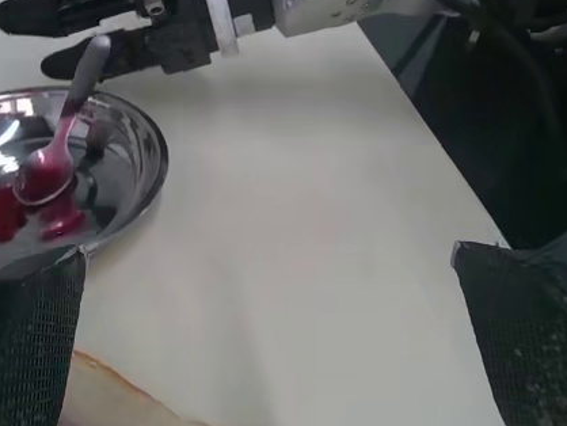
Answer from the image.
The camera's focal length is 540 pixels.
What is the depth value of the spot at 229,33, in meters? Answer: Approximately 0.271 meters.
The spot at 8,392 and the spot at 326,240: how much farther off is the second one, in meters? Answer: 0.203 meters farther.
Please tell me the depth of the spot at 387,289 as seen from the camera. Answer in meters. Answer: I'd estimate 0.248 meters.
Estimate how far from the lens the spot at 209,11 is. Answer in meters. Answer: Depth: 0.265 meters.
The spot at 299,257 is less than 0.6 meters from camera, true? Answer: yes
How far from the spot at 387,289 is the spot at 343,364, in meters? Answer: Just about 0.046 meters.
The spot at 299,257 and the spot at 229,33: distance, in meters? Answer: The distance is about 0.118 meters.
